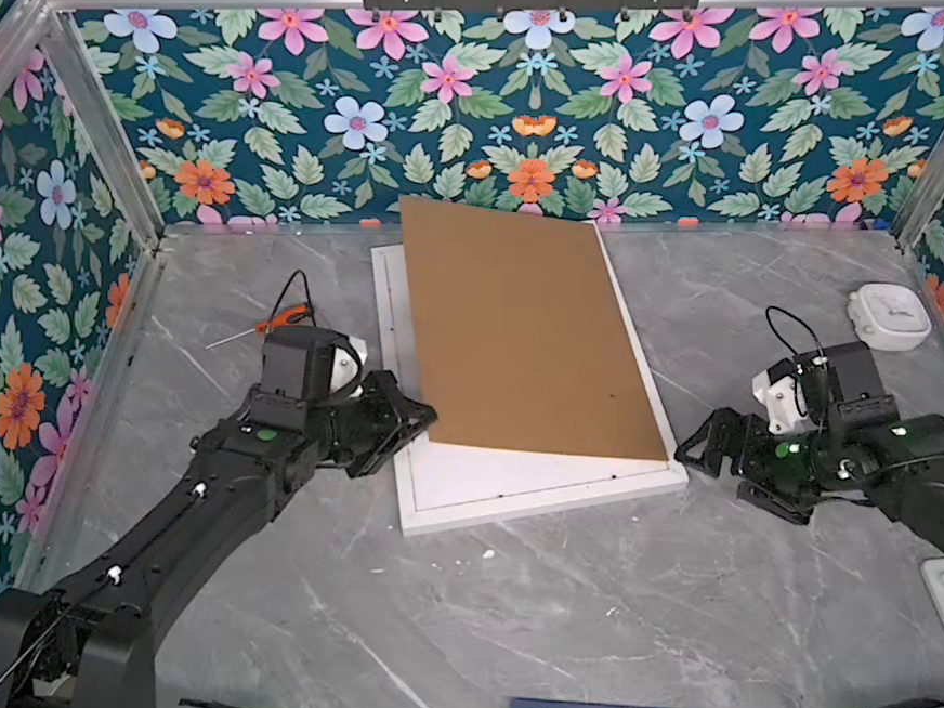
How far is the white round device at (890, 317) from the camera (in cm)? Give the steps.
True size ≈ 11.7 cm
Endpoints: (848, 317), (931, 317)
Size in pixels = 931 − 848 = 83 px
Focal length ≈ 790 px
Distance = focal length × true size / size in pixels = 790 × 11.7 / 83 = 111.4 cm
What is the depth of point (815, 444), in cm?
70.6
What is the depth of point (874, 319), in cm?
105.3
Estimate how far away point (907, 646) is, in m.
0.844
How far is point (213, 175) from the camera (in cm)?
118.1
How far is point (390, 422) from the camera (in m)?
0.754
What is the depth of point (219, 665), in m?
0.833
